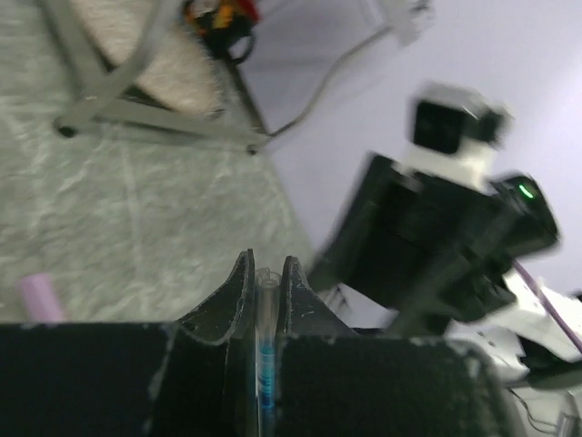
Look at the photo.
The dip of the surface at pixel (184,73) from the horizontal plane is 5°.
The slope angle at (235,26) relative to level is 89°.
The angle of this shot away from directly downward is 64°.
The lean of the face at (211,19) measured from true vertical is 3°.
